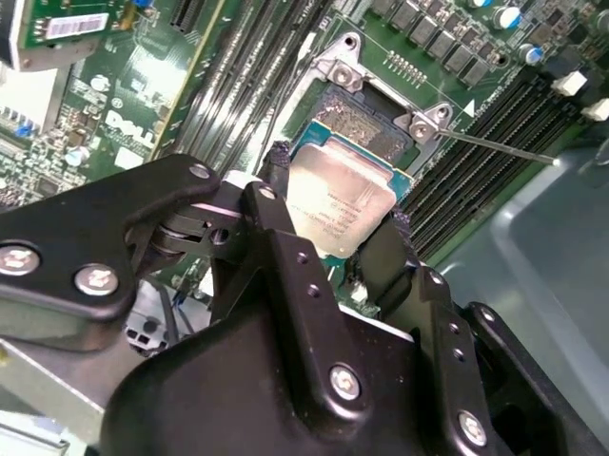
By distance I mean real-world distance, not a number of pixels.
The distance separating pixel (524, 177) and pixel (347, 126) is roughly four inches.
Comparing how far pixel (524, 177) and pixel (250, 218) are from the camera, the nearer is pixel (250, 218).
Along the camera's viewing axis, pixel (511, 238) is eight inches out.
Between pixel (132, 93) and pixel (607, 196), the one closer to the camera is pixel (607, 196).
